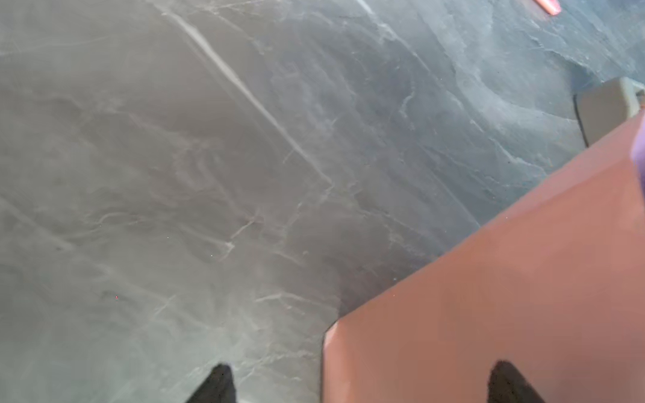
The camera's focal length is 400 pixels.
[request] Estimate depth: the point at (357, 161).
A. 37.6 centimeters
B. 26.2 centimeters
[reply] B
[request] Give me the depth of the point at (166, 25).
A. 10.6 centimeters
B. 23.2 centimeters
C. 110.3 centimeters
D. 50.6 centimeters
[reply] B
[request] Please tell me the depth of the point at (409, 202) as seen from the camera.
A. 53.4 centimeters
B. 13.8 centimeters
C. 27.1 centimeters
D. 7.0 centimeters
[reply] C
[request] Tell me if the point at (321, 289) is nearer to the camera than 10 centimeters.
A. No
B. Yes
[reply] A
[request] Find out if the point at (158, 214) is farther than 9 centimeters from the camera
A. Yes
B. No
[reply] A
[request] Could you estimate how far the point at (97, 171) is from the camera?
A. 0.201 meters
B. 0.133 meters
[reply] A
